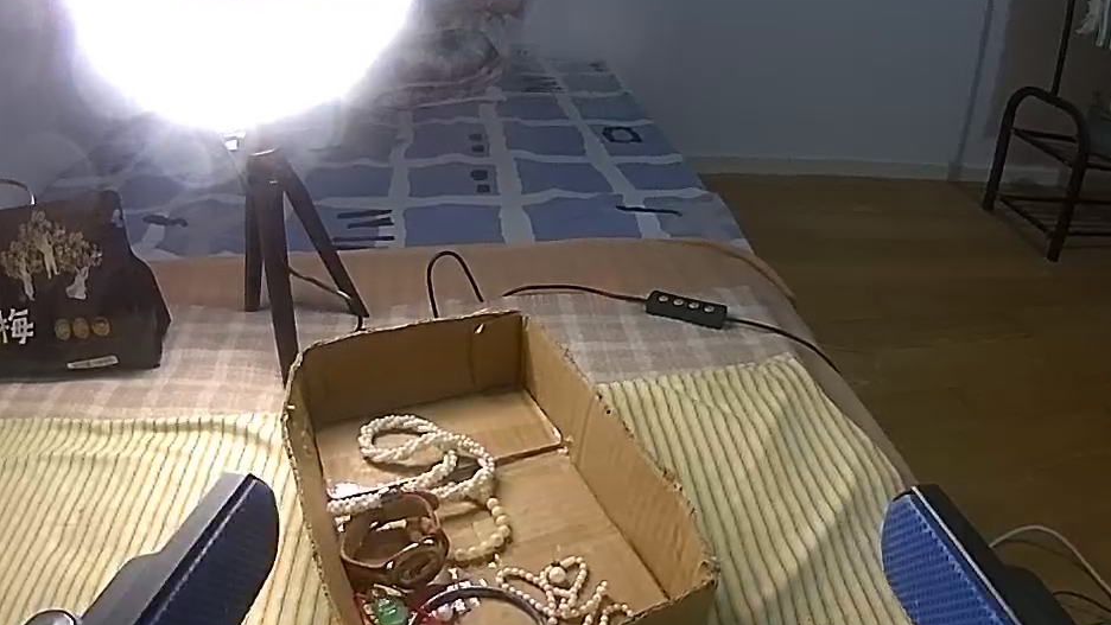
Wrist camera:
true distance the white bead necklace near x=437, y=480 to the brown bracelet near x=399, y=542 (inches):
1.9
